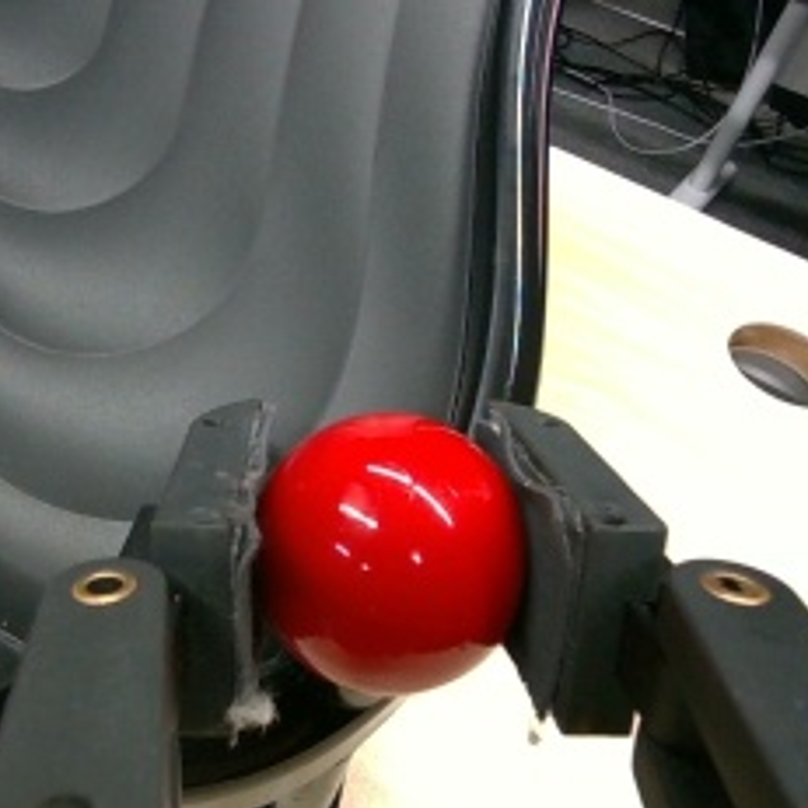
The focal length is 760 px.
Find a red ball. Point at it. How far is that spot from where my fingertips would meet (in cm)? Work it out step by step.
Where the fingertips would meet: pixel (367, 463), depth ≈ 11.2 cm
Red ball: pixel (393, 533), depth ≈ 8.3 cm
Ahead = object depth − fingertip depth = 8.3 − 11.2 = -2.9 cm
Right of the fingertips ≈ 0.1 cm
Down from the fingertips ≈ 0.6 cm
Total distance = √(ahead² + right² + down²) = √((-2.9)² + 0.1² + 0.6²) = 3.0 cm
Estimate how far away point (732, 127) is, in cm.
142.9
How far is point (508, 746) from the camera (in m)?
0.211
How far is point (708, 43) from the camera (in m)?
1.745
